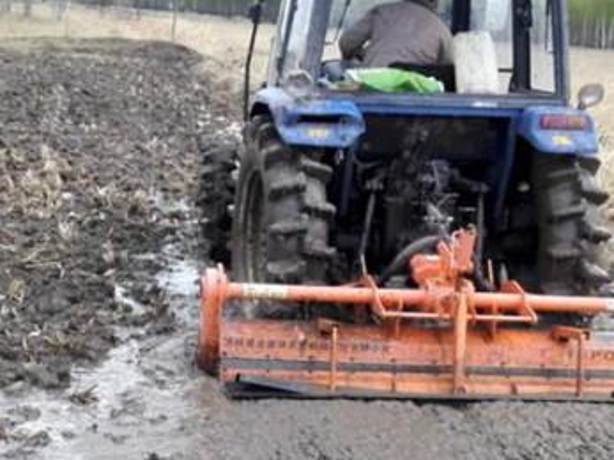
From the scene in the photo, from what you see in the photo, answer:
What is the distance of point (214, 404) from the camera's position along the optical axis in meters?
5.49

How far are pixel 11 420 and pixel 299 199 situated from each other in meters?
1.61

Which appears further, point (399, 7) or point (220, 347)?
point (399, 7)

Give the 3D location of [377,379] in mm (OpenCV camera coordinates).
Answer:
(315, 664, 5449)

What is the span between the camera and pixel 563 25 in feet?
21.0

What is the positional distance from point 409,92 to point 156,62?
2341cm

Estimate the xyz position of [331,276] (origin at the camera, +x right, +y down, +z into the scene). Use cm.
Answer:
(13, 24, 631)

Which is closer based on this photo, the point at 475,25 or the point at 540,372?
the point at 540,372

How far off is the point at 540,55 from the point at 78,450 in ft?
10.8

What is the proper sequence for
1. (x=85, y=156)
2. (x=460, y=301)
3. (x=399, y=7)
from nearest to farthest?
(x=460, y=301), (x=399, y=7), (x=85, y=156)

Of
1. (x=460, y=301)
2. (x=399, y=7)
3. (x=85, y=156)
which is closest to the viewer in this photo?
(x=460, y=301)

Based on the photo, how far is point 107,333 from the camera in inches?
255

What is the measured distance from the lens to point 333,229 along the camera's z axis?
6.23 m

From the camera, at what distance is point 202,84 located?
23.8m

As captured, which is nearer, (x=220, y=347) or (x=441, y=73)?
(x=220, y=347)

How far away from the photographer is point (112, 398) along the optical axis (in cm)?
557

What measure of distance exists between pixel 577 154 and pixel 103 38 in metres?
31.2

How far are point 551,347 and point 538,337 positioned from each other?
0.20 meters

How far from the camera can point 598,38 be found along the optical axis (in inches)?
2573

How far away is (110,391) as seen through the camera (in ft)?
18.6

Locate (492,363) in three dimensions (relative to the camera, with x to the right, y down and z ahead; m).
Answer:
(0.84, 0.61, 5.56)

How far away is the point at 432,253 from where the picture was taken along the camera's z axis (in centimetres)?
583

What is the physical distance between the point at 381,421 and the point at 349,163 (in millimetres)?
1429
